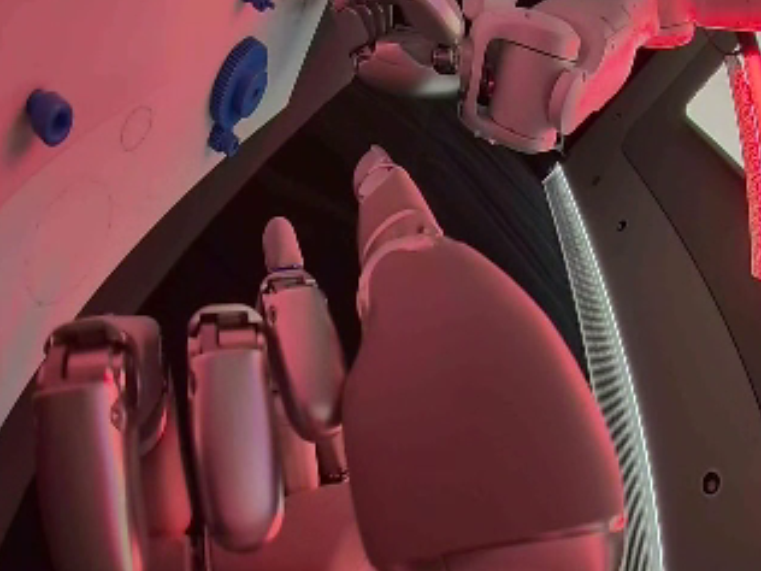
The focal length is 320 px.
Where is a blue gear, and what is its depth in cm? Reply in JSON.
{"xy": [239, 85], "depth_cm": 20.2}
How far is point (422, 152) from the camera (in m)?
1.45
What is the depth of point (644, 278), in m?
1.30
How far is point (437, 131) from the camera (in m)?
1.67
